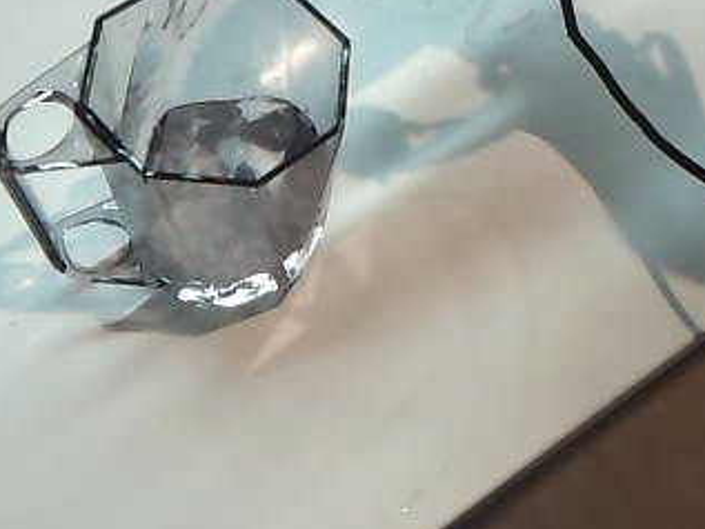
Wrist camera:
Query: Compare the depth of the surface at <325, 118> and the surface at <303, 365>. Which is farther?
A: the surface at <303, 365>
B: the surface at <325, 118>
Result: A
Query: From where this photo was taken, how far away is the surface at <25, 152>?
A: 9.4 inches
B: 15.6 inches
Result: B
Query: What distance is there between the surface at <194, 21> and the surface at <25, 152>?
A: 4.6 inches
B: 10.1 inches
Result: A
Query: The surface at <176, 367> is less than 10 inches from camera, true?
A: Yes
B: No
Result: B
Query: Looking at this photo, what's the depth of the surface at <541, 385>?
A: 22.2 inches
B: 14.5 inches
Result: B
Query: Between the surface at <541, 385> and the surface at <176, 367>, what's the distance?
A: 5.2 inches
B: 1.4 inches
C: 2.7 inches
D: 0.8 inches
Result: A
